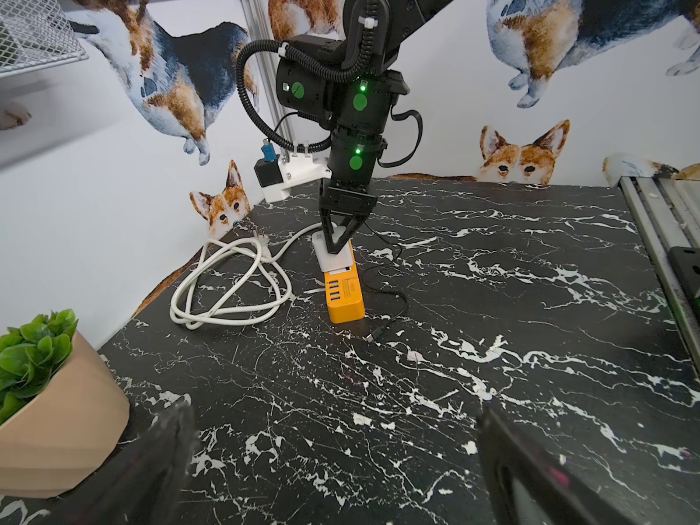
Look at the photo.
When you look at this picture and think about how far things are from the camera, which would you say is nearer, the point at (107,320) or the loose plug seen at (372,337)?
The loose plug seen at (372,337).
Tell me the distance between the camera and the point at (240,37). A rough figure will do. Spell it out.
Sixty-four centimetres.
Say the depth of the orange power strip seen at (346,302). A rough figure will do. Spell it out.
Thirty-nine centimetres.
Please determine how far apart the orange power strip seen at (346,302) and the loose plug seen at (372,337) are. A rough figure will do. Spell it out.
Five centimetres.
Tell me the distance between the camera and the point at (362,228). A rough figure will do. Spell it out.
Fifty-seven centimetres.
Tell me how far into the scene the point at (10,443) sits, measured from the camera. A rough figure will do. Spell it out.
Twenty-three centimetres.
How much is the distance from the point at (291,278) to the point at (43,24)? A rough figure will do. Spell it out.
Forty centimetres.
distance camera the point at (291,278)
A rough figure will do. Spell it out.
Forty-nine centimetres.
